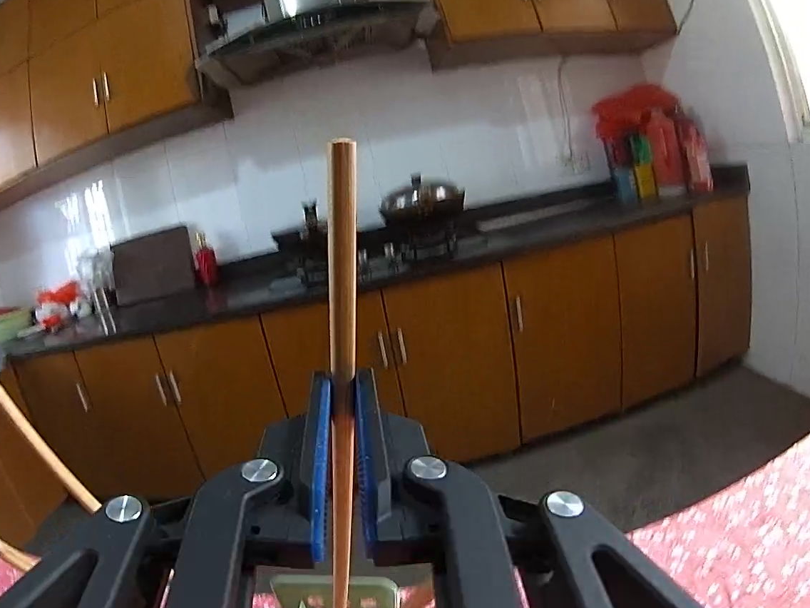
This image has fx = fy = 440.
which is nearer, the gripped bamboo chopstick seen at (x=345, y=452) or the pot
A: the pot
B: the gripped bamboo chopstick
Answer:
B
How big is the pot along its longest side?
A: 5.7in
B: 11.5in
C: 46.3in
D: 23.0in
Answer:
B
